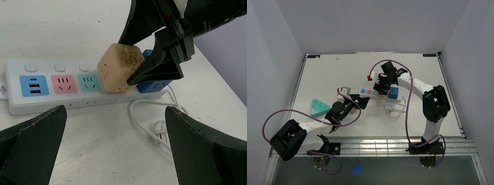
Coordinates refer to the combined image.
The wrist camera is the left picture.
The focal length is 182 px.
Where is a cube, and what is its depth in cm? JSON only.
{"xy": [120, 68], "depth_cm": 25.3}
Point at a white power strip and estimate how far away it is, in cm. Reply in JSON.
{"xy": [14, 101], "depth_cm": 22.5}
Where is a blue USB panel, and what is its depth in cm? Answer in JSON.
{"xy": [34, 86], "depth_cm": 25.0}
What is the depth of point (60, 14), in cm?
40.8
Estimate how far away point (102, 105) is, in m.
0.326
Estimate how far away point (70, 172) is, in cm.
24.1
